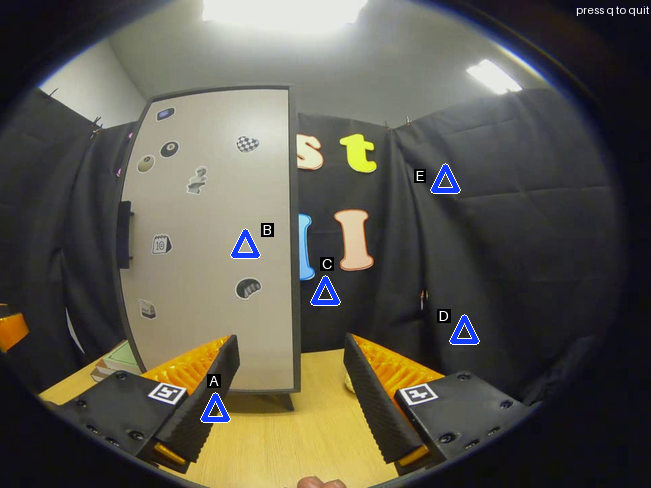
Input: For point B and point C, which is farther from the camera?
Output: Point C.
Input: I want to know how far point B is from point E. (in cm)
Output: 85.5 cm.
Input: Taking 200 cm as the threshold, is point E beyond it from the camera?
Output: Nope.
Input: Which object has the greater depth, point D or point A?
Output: Point D.
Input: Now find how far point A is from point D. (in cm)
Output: 92.5 cm.
